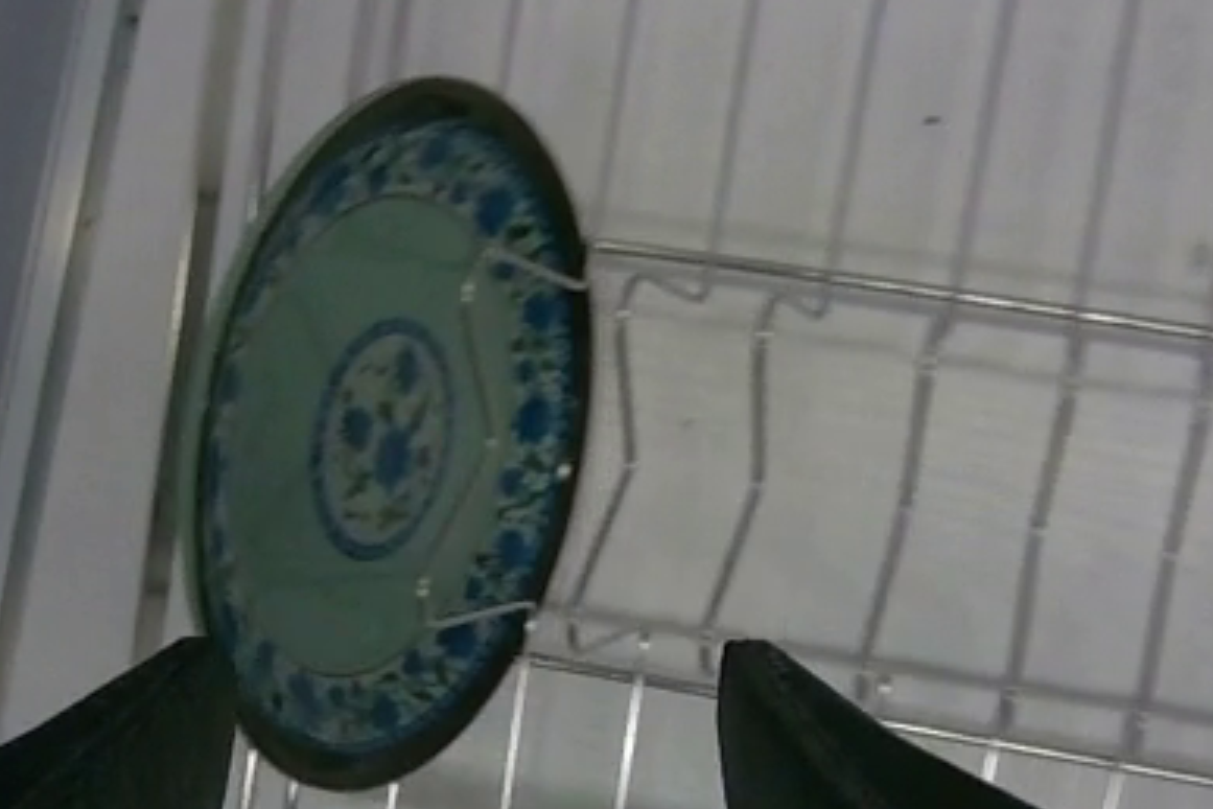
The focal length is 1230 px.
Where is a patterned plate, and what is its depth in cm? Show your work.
Pixel: (390, 402)
Edges: (317, 785), (447, 82)
Size in pixels = sqrt((447 - 317)^2 + (785 - 82)^2) = 715 px
Real size: about 14.2 cm
Distance = focal length * real size / size in pixels = 1230 * 14.2 / 715 = 24.4 cm
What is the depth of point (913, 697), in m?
0.327
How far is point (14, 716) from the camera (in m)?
0.367
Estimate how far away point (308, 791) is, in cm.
35.5
